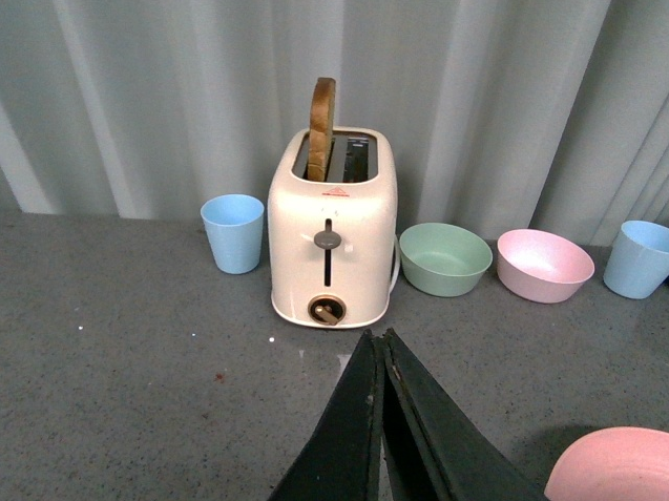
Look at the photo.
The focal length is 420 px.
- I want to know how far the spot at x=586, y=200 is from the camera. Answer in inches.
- It's roughly 23.8 inches from the lens.
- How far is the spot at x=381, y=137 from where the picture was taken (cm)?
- It's about 54.6 centimeters away.
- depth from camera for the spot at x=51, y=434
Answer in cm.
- It's 35.5 centimeters away.
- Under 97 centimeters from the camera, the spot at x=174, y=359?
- yes
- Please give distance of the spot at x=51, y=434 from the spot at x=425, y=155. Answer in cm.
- Somewhere around 52.3 centimeters.
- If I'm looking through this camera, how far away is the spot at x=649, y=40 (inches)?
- About 18.7 inches.
